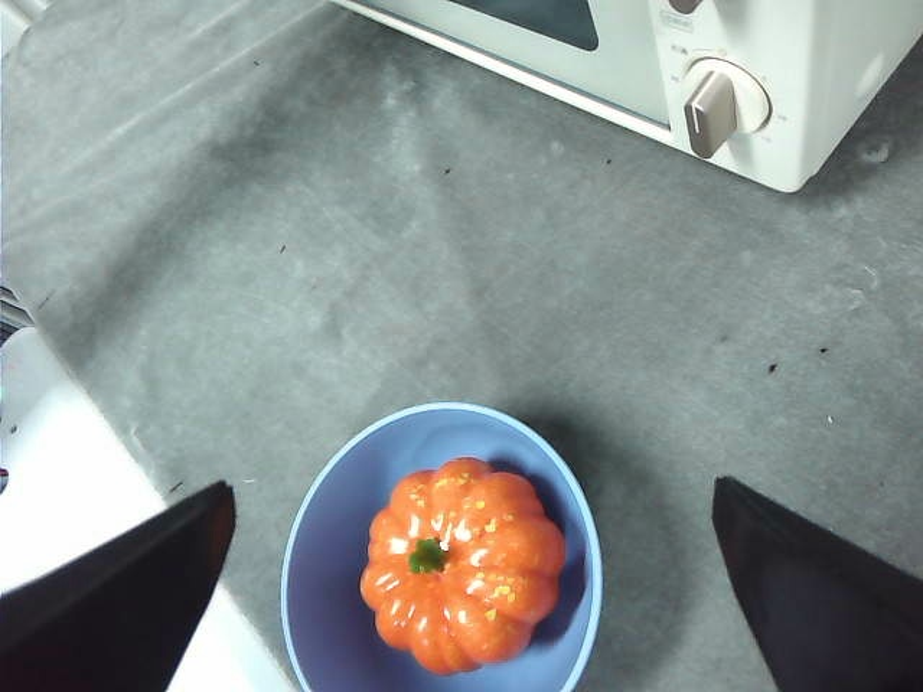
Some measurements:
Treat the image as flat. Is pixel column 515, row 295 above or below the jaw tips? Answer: Above.
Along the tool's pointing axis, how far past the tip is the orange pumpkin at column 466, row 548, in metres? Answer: 0.096 m.
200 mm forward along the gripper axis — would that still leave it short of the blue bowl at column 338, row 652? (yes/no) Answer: No.
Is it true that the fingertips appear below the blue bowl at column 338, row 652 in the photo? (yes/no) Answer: No.
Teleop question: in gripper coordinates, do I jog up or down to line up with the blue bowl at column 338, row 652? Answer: Down.
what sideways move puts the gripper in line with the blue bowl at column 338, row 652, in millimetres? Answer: 57 mm left.
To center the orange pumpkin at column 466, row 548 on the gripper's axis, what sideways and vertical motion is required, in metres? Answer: 0.003 m left and 0.088 m down.
